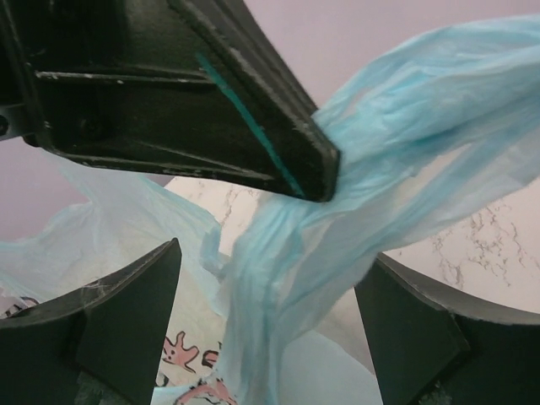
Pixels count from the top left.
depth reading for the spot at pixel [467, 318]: 65 millimetres
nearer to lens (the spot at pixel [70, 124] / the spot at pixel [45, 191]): the spot at pixel [70, 124]
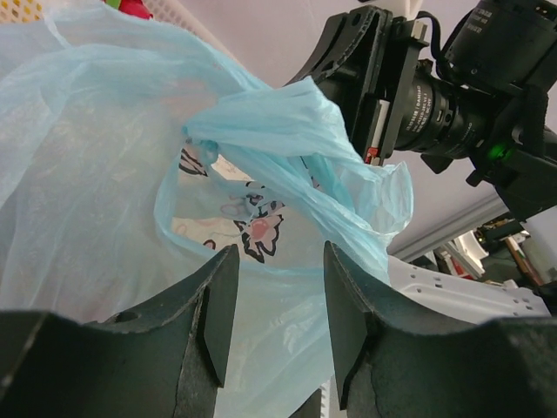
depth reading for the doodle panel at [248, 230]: 252 millimetres
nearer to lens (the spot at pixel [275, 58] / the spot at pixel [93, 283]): the spot at pixel [93, 283]
